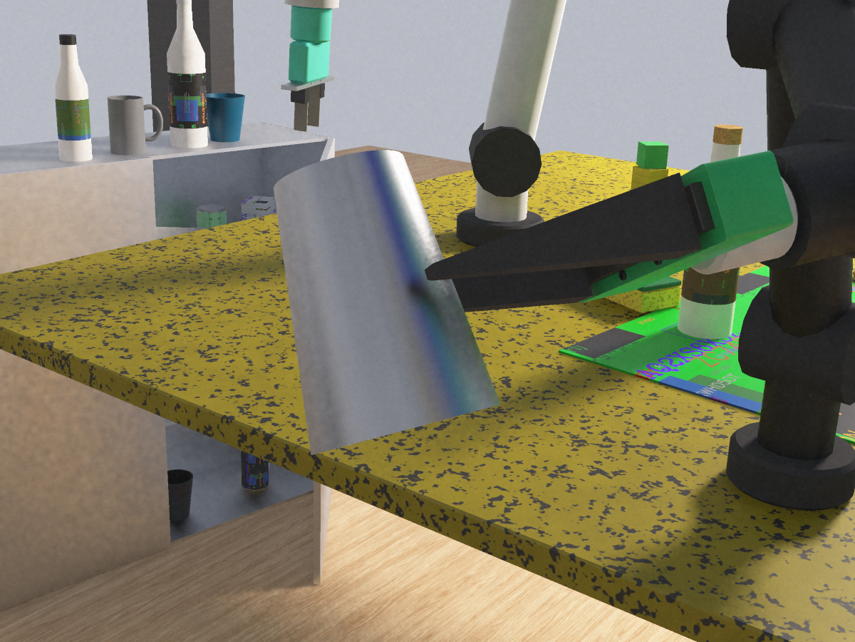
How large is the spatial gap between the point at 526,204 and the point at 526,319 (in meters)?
0.364

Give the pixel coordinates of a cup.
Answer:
(372, 304)

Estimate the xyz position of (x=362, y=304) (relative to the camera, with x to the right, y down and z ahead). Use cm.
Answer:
(-2.6, -0.7, 43.6)

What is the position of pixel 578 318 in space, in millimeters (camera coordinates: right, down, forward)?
(177, -3, 1287)

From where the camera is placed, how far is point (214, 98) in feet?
7.556

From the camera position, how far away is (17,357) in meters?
2.066

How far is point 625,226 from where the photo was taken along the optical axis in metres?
0.449

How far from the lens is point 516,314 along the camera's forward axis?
129.5cm

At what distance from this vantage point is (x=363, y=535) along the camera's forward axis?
8.240 feet

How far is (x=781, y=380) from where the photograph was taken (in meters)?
0.852

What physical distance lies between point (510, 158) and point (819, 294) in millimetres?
783

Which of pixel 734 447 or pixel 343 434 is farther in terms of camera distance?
pixel 734 447

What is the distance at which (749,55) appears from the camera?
0.729m

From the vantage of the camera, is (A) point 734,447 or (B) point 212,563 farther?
(B) point 212,563

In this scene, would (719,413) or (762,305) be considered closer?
(762,305)

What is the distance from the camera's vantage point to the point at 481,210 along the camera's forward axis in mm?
1594

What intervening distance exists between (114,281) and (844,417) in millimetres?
860

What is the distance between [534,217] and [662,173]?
0.204 metres
